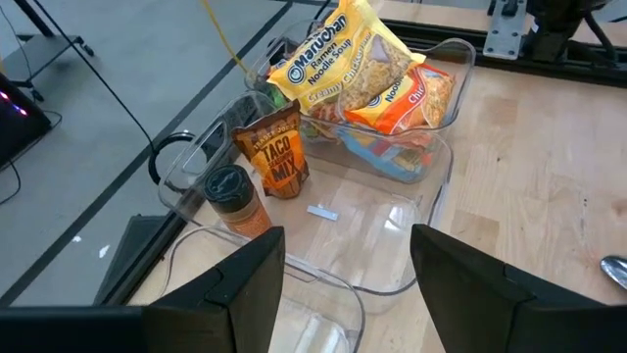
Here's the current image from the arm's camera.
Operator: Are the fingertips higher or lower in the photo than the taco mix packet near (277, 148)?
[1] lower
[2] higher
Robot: [1]
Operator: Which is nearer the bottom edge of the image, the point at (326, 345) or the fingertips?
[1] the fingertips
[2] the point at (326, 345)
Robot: [2]
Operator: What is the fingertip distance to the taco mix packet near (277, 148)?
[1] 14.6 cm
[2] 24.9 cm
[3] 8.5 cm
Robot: [2]
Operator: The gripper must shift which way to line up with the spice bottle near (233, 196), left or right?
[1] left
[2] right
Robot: [1]
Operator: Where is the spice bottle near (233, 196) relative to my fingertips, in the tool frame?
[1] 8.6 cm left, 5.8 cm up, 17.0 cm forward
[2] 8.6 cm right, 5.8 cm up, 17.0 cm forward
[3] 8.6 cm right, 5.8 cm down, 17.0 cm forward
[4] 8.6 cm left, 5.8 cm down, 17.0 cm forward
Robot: [4]
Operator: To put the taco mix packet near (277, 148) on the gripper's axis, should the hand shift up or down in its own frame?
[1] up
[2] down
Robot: [2]
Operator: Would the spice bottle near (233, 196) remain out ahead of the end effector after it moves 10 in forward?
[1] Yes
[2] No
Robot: [2]
